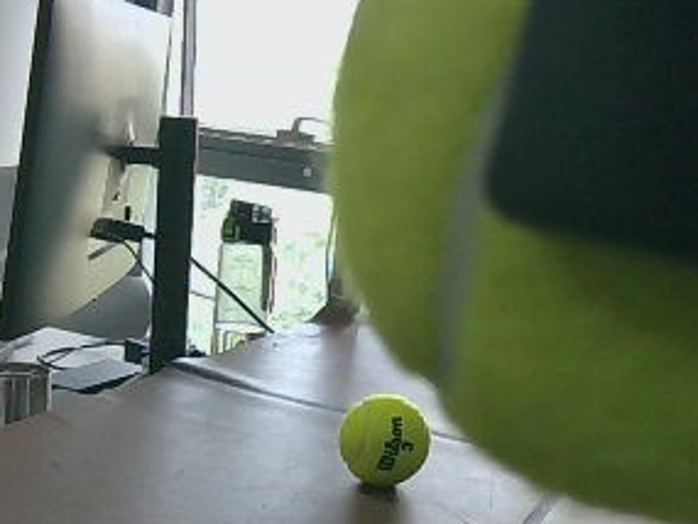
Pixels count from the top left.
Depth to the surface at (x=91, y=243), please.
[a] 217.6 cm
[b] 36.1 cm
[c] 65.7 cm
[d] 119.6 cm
[d] 119.6 cm
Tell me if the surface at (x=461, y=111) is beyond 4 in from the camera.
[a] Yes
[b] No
[a] Yes
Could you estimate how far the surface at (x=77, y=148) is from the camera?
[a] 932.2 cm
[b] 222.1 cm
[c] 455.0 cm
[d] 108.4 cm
[d] 108.4 cm
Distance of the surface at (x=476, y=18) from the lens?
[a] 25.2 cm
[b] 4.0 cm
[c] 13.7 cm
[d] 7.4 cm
[c] 13.7 cm
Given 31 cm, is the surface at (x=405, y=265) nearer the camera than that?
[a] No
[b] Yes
[b] Yes
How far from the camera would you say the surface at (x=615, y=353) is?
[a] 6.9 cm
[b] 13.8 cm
[b] 13.8 cm
